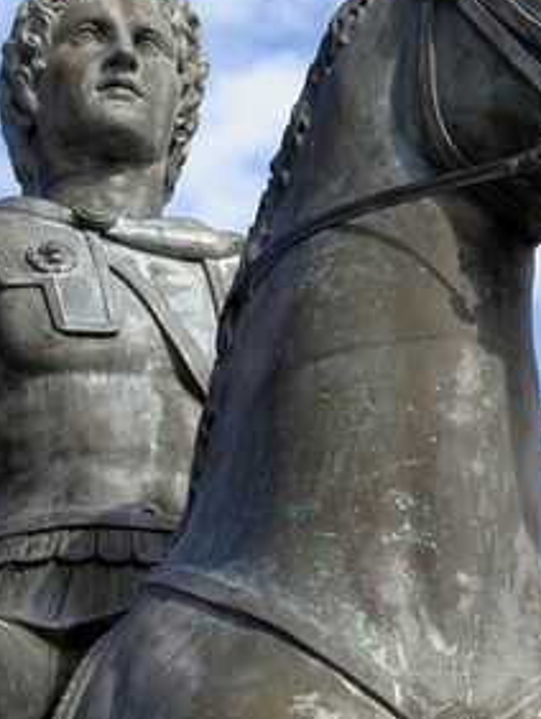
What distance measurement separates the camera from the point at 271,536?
6148mm

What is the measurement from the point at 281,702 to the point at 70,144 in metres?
2.73

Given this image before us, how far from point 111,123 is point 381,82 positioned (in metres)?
1.64

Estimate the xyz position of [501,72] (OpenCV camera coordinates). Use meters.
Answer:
(0.48, -0.60, 6.44)

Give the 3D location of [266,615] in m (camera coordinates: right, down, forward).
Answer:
(-0.01, 0.50, 5.99)

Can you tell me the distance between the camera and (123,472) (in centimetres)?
746

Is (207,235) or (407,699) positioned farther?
(207,235)

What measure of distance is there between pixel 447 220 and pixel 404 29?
49 centimetres

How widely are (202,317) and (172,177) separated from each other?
75cm

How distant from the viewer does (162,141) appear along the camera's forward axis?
8281mm

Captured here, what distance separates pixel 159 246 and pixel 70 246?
0.28 m

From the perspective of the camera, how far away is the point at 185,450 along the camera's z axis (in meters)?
7.58

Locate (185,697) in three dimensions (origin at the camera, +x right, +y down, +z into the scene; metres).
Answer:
(-0.16, 0.65, 5.95)

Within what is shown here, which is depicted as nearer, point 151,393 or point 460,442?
point 460,442

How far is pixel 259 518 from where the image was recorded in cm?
621

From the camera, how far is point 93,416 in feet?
24.6

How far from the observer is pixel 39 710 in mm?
6823

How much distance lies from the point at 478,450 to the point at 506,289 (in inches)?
16.4

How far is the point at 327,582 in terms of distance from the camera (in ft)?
19.8

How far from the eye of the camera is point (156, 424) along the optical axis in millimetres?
7562

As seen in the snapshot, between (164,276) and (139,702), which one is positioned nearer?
(139,702)
